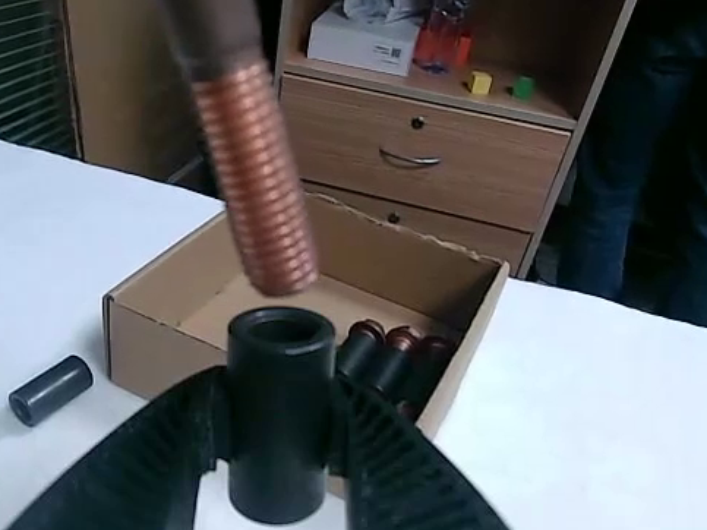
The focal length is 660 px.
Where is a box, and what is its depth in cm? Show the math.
Position in the image: (378, 47)
Endpoints: (312, 29), (413, 49)
Apparent size = √((413 − 312)² + (49 − 29)²) = 103 px
Real size ≈ 18.0 cm
Distance = focal length × real size ÷ apparent size = 660 × 18.0 ÷ 103 = 115.3 cm
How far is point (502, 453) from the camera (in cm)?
31.5
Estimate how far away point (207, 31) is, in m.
0.072
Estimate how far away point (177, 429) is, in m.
0.111
